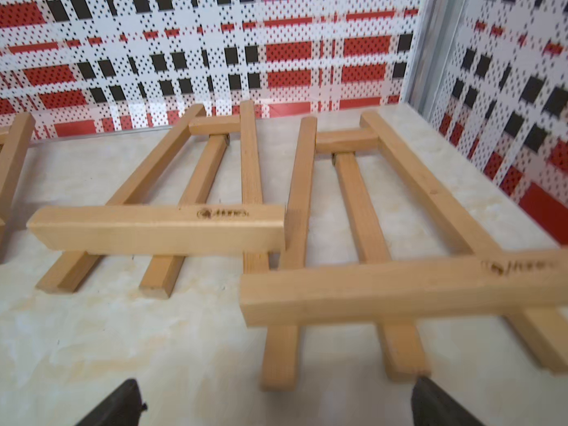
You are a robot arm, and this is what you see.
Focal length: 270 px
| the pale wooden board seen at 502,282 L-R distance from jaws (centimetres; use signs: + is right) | +11.9 |
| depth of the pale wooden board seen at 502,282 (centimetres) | 14.1 |
